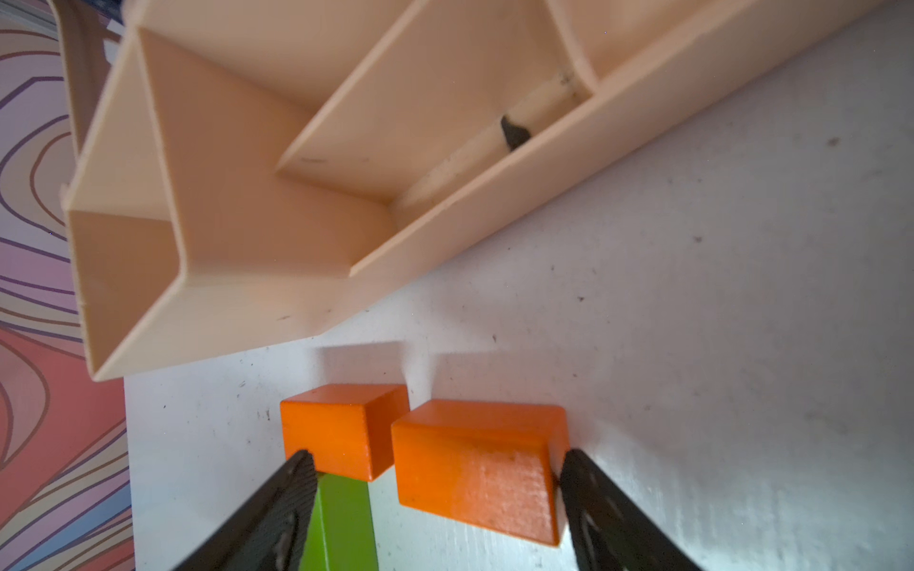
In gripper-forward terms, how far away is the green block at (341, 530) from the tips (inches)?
1.0 in
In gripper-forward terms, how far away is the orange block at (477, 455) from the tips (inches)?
0.3 in
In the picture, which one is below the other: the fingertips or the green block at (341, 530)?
the green block at (341, 530)
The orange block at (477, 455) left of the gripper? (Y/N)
N
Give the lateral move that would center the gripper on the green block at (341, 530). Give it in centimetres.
left 5.0 cm
